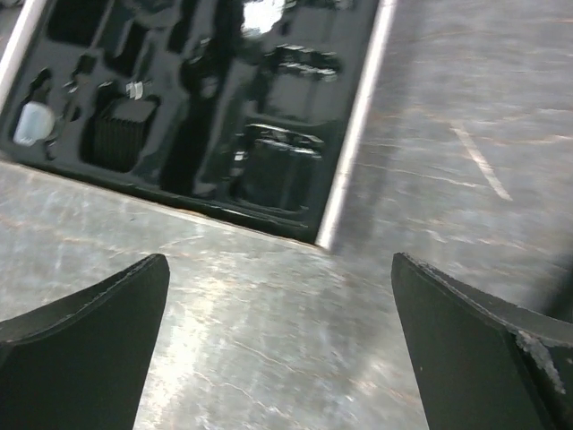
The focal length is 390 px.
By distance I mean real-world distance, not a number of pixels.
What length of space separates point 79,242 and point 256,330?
0.167 m

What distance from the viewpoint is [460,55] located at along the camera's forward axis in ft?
0.995

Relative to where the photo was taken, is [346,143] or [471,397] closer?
[471,397]

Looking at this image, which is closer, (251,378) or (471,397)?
(471,397)

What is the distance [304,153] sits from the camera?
9.94 inches

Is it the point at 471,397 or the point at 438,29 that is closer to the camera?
the point at 471,397

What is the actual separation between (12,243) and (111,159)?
143mm

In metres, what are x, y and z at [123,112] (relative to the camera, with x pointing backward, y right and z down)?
(-0.279, -0.119, -0.074)

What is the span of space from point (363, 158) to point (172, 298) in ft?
0.605

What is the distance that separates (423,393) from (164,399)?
9.06 inches

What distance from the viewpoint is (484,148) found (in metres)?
0.288

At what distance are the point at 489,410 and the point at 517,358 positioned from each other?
18mm

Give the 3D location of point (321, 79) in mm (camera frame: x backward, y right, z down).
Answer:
(-258, 23, -90)

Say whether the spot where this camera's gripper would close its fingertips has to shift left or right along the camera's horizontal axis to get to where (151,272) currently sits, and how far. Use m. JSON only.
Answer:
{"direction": "left", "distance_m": 0.043}

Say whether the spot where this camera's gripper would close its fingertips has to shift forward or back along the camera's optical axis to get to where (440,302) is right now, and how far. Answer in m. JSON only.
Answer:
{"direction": "back", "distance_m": 0.045}

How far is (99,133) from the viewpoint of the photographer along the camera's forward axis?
275 millimetres

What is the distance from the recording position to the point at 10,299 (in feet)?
1.046

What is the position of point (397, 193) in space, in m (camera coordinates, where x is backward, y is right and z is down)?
(-0.290, 0.083, -0.016)

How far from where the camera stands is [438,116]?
11.69 inches

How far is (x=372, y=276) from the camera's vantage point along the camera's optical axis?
282mm

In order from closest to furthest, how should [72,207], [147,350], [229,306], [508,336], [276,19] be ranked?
[508,336], [147,350], [276,19], [229,306], [72,207]

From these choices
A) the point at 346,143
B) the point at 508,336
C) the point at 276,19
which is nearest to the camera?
the point at 508,336

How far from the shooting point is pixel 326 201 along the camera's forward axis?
0.244 meters

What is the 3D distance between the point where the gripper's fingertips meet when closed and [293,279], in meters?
0.143

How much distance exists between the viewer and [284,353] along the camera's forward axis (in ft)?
0.920

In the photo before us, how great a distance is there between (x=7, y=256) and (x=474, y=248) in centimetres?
37.7

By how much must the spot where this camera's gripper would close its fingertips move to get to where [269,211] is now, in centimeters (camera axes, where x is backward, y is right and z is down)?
(-10.2, -0.9, -2.0)
